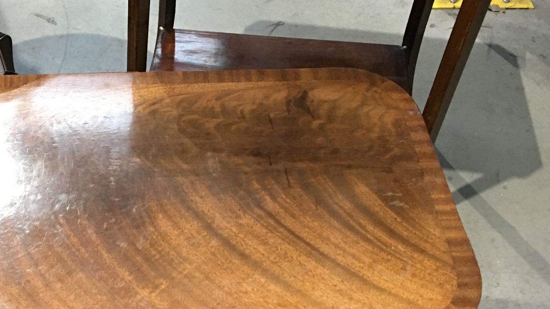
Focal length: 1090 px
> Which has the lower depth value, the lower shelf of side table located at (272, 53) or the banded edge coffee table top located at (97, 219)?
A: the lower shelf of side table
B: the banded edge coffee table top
B
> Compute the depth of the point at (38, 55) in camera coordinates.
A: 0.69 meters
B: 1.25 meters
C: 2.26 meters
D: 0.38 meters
C
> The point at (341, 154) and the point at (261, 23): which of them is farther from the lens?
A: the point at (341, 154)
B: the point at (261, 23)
B
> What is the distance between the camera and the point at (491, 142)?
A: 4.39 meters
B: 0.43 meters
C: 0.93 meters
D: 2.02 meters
D
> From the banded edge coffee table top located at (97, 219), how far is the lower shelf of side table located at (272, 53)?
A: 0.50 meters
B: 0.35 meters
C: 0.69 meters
C
